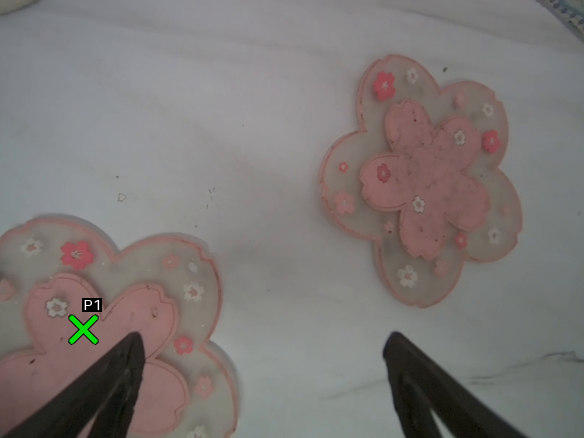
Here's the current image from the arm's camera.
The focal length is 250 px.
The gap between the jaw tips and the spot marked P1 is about 100 mm.
